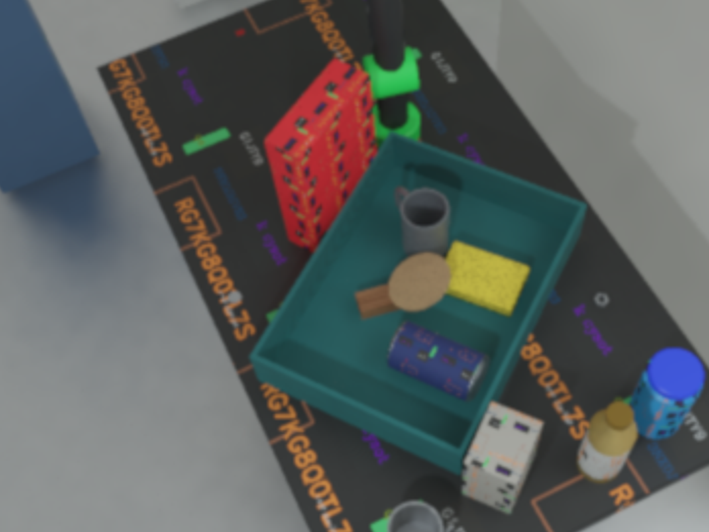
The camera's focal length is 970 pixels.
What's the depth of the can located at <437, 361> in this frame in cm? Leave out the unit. 123
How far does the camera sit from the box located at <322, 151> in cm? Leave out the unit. 125
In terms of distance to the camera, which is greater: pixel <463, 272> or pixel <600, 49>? pixel <600, 49>
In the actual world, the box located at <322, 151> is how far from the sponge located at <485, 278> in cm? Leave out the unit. 29
